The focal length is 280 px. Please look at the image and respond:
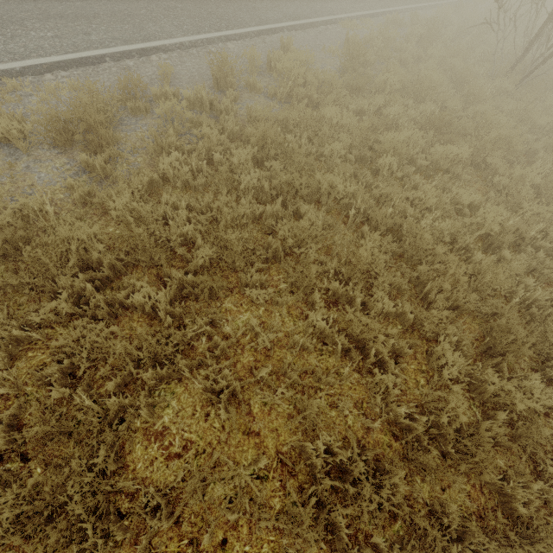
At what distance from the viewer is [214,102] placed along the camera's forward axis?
5.48 meters

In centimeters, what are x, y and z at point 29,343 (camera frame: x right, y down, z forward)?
(-265, 72, 297)

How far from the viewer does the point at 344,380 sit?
3.09 metres

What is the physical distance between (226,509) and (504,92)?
1190cm

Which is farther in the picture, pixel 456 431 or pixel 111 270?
pixel 111 270

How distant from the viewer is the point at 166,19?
25.1 ft

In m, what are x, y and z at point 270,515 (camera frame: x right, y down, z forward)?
(-0.05, 2.02, 2.34)

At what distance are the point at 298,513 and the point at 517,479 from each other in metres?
2.19

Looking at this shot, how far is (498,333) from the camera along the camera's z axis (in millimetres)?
3445

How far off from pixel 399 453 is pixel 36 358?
3.91 meters

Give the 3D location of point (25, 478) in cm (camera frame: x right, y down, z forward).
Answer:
(-215, 173, 237)

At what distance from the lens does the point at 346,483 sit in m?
2.49

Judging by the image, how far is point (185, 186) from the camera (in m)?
4.64

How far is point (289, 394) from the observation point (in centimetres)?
276

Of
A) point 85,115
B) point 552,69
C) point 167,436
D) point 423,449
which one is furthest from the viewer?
point 552,69

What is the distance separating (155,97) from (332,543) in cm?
729

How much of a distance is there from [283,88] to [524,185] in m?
5.40

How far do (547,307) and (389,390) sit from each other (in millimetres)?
2820

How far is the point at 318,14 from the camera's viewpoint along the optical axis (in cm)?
1016

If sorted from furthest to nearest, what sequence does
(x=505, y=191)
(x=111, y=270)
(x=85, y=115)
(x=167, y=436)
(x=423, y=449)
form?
1. (x=505, y=191)
2. (x=85, y=115)
3. (x=111, y=270)
4. (x=423, y=449)
5. (x=167, y=436)

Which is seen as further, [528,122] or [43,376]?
[528,122]

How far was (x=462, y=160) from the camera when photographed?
5758 millimetres

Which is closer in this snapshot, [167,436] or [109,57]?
[167,436]
